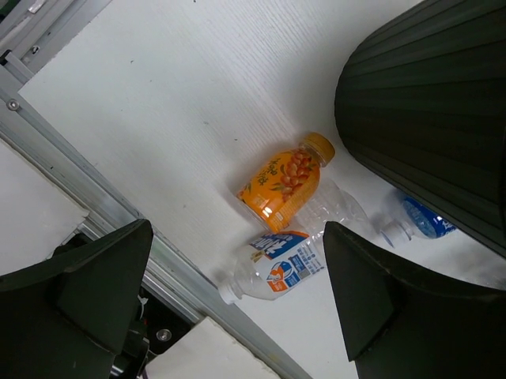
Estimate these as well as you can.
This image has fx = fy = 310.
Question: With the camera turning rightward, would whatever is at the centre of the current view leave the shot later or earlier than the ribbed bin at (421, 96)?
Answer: earlier

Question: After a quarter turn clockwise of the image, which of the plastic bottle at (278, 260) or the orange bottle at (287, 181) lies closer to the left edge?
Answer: the plastic bottle

